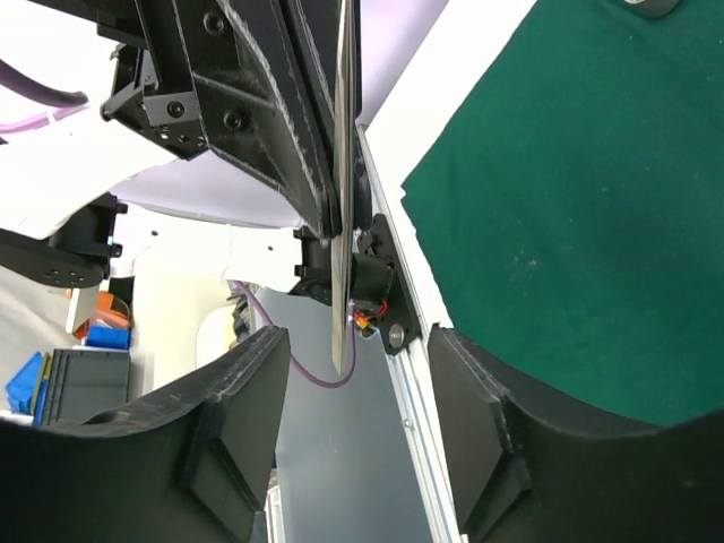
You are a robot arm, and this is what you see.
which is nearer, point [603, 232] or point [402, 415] point [603, 232]
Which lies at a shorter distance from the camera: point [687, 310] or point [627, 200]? point [687, 310]
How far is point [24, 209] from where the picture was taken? 34.5 cm
